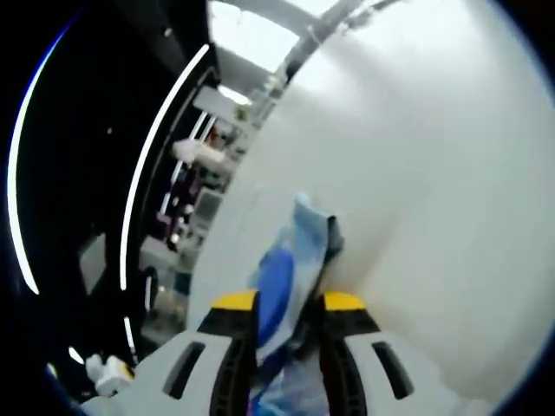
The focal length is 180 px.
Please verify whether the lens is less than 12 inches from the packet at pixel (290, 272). Yes.
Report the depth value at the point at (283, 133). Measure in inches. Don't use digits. Sixteen inches.
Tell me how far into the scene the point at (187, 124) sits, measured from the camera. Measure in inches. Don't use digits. One hundred seventy-nine inches.
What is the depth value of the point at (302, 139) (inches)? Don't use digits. Eleven inches.
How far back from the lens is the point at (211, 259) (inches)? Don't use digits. Twenty-three inches.
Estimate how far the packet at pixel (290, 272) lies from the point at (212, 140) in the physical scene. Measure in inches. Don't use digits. Two hundred twenty-seven inches.
